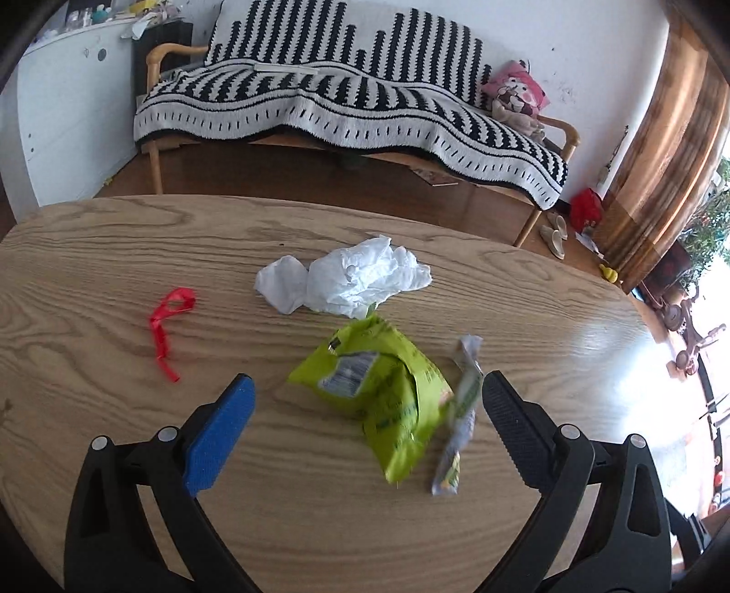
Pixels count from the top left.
Q: When you look at this picture and think about how far things are from the camera, which would you say is nearer, the thin silver-green wrapper or point column 406, row 142? Answer in a sentence.
A: Comparing the thin silver-green wrapper with point column 406, row 142, the nearer to the camera is the thin silver-green wrapper.
Q: Depth of point column 258, row 388 from the viewer in m? Answer in a sentence.
A: The picture puts point column 258, row 388 at a depth of 0.158 meters.
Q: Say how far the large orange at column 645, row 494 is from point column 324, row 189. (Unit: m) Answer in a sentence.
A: I can't spot any large orange.
Q: Give the pixel coordinates of a crumpled white tissue.
A: column 346, row 278
